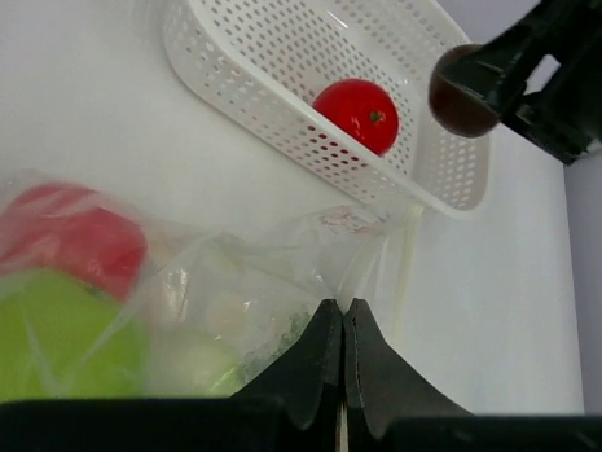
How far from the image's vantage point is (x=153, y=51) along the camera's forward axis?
15.84 inches

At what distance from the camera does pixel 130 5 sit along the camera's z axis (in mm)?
402

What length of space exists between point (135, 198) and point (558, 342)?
611 millimetres

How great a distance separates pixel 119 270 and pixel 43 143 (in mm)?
97

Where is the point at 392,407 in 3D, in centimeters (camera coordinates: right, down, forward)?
(1.4, 2.7, 7.4)

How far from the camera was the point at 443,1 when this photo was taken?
65.2 cm

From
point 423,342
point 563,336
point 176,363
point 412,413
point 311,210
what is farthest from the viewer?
point 563,336

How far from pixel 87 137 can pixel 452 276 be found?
15.74 inches

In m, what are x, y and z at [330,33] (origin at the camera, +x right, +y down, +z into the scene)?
(0.032, -0.203, 0.540)

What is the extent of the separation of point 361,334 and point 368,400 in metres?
0.036

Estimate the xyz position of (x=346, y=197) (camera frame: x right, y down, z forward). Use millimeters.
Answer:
(44, -27, 491)

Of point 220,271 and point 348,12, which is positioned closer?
point 220,271

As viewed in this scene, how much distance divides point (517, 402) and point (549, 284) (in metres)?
0.213

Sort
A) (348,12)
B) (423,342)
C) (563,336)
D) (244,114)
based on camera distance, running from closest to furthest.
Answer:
(244,114)
(423,342)
(348,12)
(563,336)

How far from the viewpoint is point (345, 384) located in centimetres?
8.8

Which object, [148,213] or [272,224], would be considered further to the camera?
[272,224]

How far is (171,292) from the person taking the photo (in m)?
0.341

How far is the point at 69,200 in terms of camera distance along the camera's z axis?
32.6cm

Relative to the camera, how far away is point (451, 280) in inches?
22.16

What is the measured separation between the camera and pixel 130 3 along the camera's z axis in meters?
0.401

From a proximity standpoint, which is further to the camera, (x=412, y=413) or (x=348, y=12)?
(x=348, y=12)

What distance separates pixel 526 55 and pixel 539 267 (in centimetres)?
45.9

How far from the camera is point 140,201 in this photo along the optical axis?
361mm
